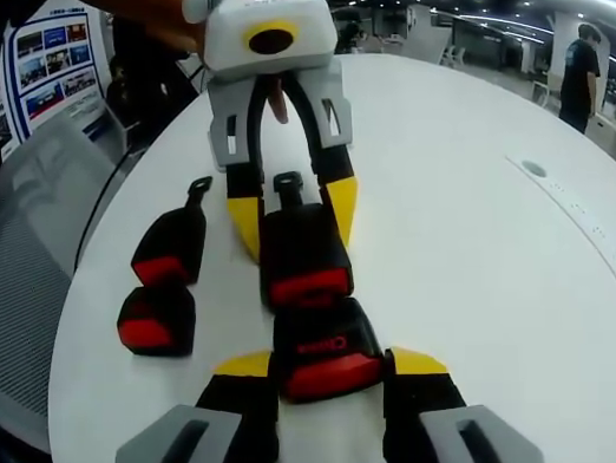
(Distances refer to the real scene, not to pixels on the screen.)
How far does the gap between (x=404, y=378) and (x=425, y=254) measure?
0.345ft

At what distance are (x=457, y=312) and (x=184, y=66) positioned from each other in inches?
56.36

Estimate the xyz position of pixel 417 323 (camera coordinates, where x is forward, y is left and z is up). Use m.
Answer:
(0.127, -0.062, -0.052)

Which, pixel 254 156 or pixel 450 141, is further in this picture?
pixel 450 141

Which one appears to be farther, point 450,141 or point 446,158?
point 450,141

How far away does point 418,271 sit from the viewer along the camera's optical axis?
152 millimetres

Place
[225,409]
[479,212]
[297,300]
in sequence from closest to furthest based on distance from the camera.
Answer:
[225,409] < [297,300] < [479,212]

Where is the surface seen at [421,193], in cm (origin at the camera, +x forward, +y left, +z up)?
(21.0, -10.4, 3.6)

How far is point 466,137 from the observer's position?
297 millimetres

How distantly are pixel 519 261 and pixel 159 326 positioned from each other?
252mm

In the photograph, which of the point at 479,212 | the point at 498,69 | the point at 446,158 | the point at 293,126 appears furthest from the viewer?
the point at 498,69

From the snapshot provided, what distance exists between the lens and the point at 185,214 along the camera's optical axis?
0.189 meters

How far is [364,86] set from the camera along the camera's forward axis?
21.39 inches

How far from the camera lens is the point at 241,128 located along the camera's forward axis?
153 millimetres

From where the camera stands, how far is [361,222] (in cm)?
19.1

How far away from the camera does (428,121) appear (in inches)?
13.57

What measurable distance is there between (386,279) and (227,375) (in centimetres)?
11.1

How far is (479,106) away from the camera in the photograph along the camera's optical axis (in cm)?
42.6

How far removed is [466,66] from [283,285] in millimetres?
5901

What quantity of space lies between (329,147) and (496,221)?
0.514 ft

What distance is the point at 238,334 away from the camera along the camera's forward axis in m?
0.136

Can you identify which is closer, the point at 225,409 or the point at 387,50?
the point at 225,409

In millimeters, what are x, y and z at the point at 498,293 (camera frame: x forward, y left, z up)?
(127, -127, -40)
